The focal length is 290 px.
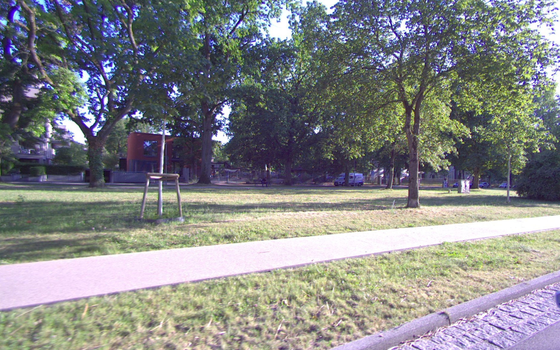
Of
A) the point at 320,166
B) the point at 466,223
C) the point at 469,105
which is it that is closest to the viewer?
the point at 466,223

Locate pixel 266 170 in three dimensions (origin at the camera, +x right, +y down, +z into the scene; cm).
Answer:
(-236, -80, 5344)

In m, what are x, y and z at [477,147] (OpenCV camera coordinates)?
(27.27, -3.63, 40.33)

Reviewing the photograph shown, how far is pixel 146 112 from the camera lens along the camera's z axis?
630 centimetres

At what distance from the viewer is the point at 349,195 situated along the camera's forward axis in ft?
58.5

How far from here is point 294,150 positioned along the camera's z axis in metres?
33.0

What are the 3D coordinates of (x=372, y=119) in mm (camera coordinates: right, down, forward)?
(4683, -2670, 14746)

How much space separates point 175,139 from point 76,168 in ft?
49.0

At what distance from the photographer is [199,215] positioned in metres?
7.66

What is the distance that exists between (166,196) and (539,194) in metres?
25.8

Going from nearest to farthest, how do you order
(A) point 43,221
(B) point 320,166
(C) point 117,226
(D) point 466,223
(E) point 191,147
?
(C) point 117,226
(A) point 43,221
(D) point 466,223
(E) point 191,147
(B) point 320,166

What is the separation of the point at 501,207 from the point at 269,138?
93.4 feet

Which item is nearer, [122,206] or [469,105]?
[122,206]

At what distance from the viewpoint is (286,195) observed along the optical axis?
643 inches

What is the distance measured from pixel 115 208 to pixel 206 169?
20.2m

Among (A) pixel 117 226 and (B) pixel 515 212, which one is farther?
(B) pixel 515 212

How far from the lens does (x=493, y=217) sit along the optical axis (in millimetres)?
10751

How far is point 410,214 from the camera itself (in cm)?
997

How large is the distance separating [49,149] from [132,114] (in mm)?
33183

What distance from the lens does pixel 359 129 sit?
14.6 m

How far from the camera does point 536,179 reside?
70.2 feet

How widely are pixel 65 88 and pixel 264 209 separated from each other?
1437 cm
